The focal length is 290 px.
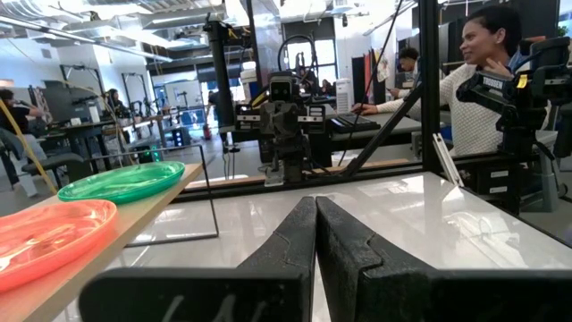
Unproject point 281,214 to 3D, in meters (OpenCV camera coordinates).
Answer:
(-0.013, 0.106, 0.608)

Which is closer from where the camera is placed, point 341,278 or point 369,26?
point 341,278

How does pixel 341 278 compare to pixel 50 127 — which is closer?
pixel 341 278

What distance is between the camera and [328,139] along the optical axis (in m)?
1.056

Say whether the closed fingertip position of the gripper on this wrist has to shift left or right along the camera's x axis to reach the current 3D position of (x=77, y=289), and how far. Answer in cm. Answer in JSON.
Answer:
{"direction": "left", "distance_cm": 16.1}

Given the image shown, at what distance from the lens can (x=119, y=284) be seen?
0.034 metres

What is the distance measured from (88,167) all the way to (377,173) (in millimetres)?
2992

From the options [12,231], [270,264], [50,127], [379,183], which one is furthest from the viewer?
[50,127]

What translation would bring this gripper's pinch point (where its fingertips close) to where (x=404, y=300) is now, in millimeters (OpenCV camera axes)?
(6, 0, -70)

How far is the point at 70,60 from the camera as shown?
161.61 inches

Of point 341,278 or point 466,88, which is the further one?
point 466,88

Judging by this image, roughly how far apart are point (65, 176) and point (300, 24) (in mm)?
3877

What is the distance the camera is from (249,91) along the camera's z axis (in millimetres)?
1238

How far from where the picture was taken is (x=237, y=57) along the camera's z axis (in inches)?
48.21

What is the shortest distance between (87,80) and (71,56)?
15.58 inches

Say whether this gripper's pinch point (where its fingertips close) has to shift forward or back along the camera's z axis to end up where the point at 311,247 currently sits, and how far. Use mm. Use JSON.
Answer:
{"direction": "back", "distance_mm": 41}

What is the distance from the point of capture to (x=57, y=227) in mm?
278

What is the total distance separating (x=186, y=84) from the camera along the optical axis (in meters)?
4.406

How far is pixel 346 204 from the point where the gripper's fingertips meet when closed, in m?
0.521

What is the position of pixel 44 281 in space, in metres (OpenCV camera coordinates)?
(-0.173, 0.084, 0.203)

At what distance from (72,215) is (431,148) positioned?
0.736 meters

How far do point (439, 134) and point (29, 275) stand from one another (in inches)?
30.54

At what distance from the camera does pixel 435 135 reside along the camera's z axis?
0.718 meters

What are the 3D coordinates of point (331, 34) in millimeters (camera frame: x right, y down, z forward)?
(707, -2121, 4740)

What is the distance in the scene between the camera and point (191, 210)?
68.6 centimetres

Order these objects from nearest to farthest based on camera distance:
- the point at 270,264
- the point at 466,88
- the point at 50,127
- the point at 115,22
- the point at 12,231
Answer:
1. the point at 270,264
2. the point at 12,231
3. the point at 466,88
4. the point at 50,127
5. the point at 115,22

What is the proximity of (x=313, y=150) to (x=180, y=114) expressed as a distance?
12.438 feet
